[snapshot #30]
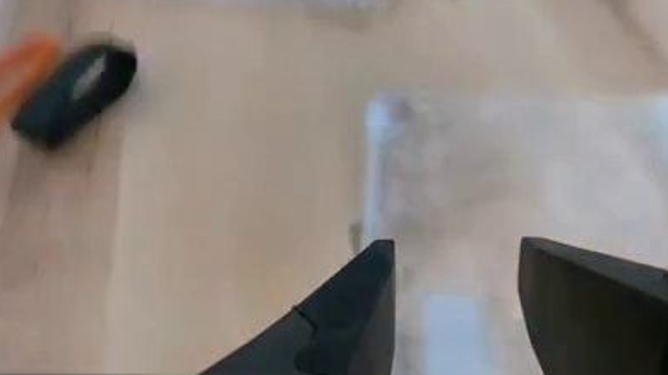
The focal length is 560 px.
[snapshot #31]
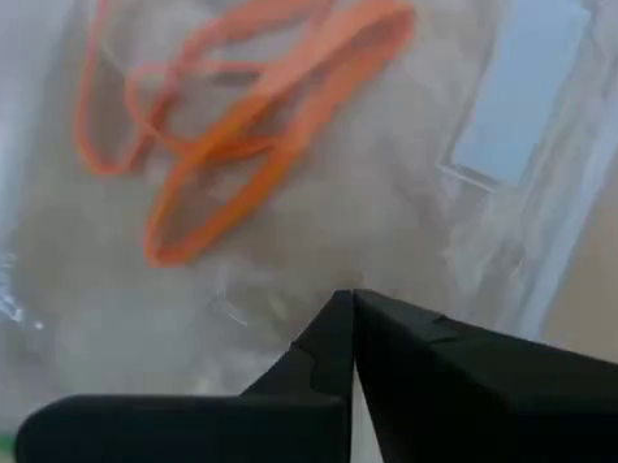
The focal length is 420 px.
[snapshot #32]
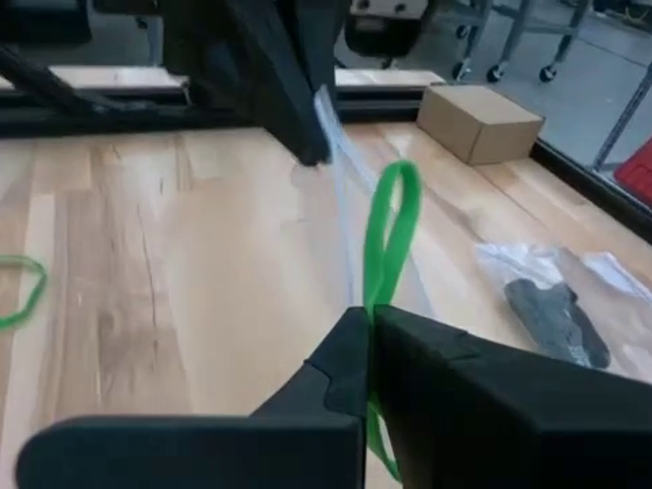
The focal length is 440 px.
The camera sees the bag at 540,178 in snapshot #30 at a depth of 22.9 cm.
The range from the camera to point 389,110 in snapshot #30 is 25.8 cm.
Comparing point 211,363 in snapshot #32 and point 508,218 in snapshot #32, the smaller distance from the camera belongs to point 211,363 in snapshot #32.
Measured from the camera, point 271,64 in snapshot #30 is 28.1 cm away.
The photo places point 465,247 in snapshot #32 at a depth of 38.2 cm.
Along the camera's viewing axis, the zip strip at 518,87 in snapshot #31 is 10.5 cm out.
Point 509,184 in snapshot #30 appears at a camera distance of 22.9 cm.
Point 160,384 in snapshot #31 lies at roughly 10.9 cm from the camera.
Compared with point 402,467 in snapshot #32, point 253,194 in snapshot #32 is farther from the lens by 32.7 cm.
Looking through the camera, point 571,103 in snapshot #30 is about 25.4 cm away.
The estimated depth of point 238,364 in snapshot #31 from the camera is 11.0 cm.
